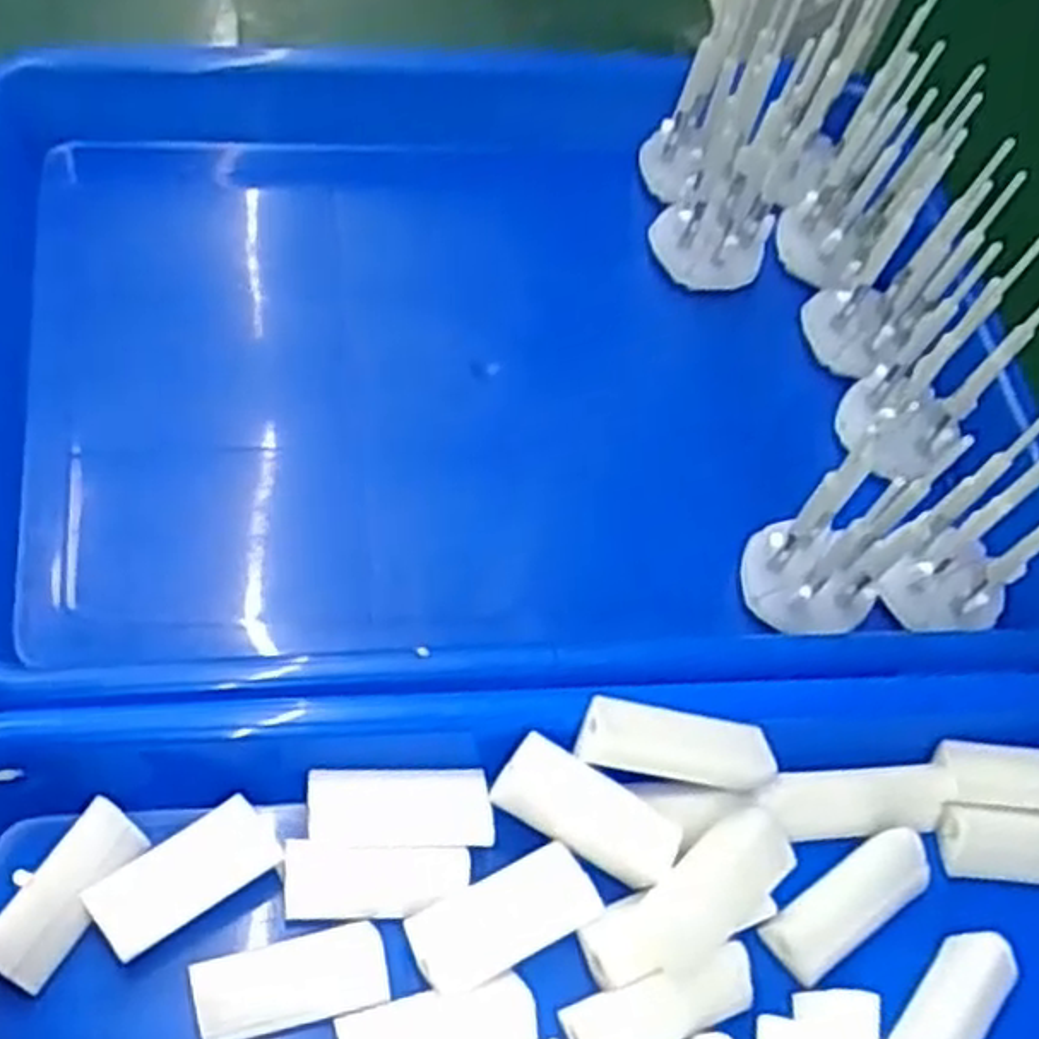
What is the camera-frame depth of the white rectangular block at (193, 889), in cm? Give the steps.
Edge pixels: (100, 931), (274, 820)
True span across the view: about 5.0 cm
Span in pixels = sqrt((274 - 100)^2 + (931 - 820)^2) = 206 px
Focal length: about 1130 px
Distance = focal length * true span / span in pixels = 1130 * 5.0 / 206 = 27.4 cm
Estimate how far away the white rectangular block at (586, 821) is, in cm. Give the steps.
Edge pixels: (505, 763), (673, 865)
True span across the view: about 4.9 cm
Span in pixels = sqrt((673 - 505)^2 + (865 - 763)^2) = 197 px
Distance = focal length * true span / span in pixels = 1130 * 4.9 / 197 = 28.1 cm
